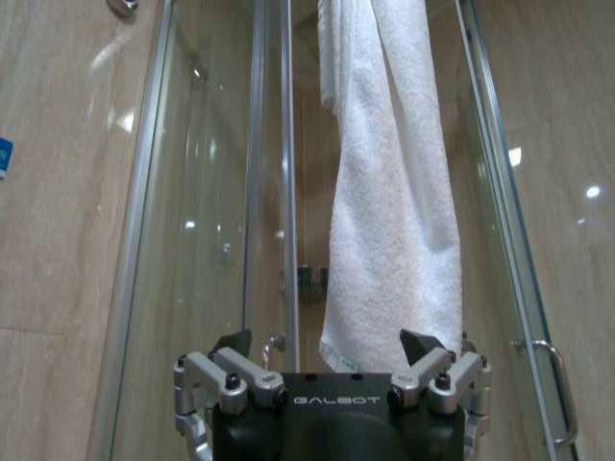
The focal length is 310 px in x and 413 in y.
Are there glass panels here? Yes, with metal frames.
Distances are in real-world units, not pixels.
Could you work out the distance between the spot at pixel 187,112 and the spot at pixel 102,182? 30.3 cm
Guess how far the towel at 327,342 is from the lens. 42.1 cm
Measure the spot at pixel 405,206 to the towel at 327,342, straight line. 18.6 cm
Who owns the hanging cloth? Can't tell from the photo.
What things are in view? White towel, glass panels, metal handle, beige walls, robot gripper.
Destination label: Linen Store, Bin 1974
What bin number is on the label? The label says bin 1974.
